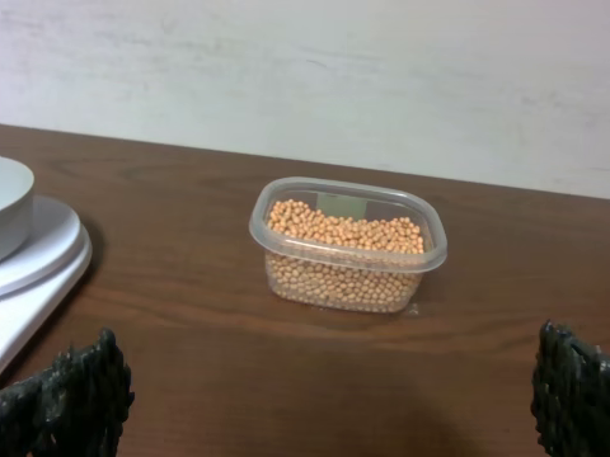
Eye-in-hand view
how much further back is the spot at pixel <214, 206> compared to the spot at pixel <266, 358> My estimate is 17.7 cm.
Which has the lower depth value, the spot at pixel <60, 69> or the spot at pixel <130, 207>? The spot at pixel <130, 207>.
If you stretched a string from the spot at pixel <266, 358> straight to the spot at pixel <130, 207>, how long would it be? Around 25.6 cm, point to point.
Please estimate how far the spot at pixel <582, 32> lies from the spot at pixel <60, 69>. Just about 68.7 cm.
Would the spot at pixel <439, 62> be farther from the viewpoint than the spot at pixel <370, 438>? yes
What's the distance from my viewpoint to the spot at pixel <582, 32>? Estimated at 50.9 cm.
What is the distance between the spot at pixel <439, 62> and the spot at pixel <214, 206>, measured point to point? About 34.7 cm.
